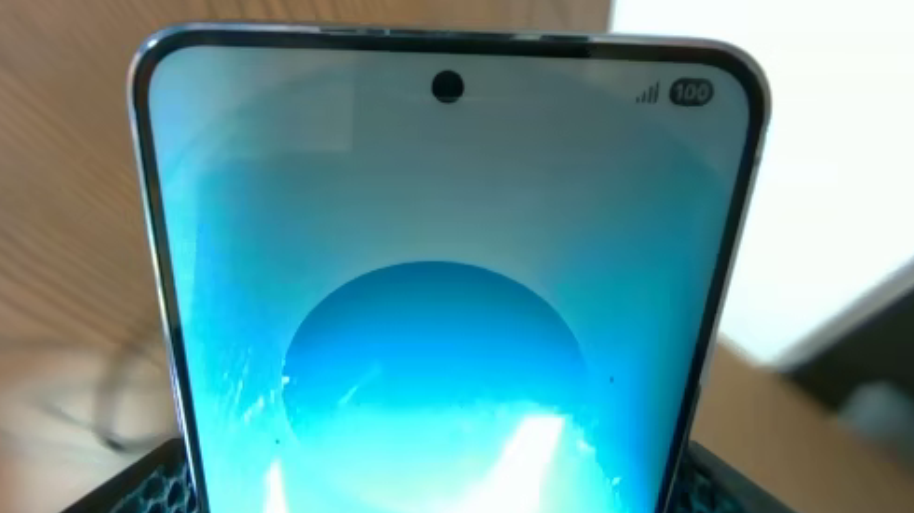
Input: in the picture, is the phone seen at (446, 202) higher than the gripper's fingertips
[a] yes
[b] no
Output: a
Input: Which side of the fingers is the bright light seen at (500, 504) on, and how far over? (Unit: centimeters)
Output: right: 1.2 centimeters
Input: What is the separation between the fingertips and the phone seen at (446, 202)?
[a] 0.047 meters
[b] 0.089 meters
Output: a
